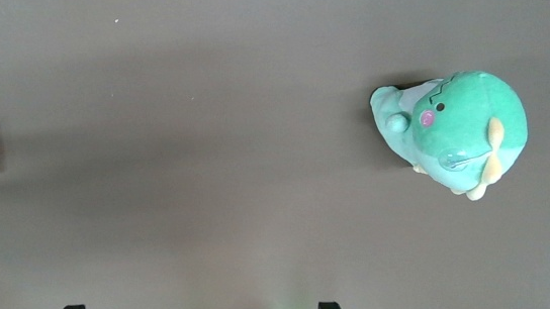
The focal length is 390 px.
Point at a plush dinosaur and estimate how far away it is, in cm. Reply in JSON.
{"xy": [456, 126], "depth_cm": 37.4}
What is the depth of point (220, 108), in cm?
54.2
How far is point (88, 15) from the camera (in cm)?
49.5
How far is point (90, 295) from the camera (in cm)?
68.3
